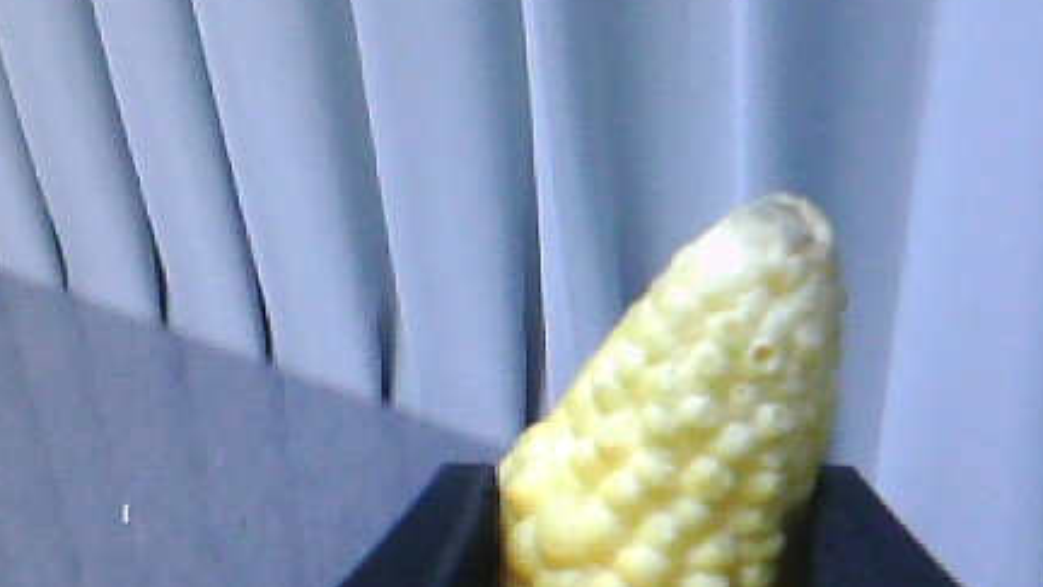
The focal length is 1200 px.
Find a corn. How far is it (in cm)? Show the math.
Pixel: (655, 498)
Edge pixels: (504, 518), (794, 555)
Size in the image = √((794 − 504)² + (555 − 518)²) = 292 px
Physical size ≈ 2.5 cm
Distance = focal length × physical size ÷ size in the image = 1200 × 2.5 ÷ 292 = 10.3 cm
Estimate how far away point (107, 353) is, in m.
0.98
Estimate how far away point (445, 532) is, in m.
0.10
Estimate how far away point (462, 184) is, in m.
0.74
